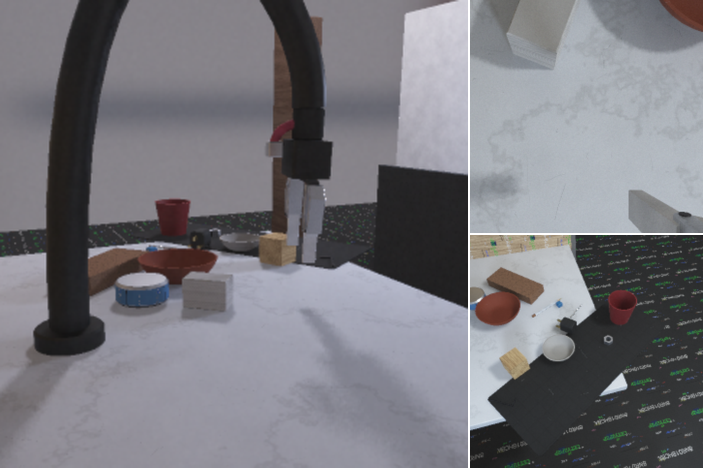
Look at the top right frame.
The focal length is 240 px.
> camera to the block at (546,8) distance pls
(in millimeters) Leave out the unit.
185
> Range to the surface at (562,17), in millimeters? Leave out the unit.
187
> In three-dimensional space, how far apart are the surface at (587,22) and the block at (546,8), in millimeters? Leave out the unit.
62
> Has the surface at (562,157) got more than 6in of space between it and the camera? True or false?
true
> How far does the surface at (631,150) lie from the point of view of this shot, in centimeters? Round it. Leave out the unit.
24
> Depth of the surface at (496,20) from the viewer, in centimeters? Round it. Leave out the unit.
22
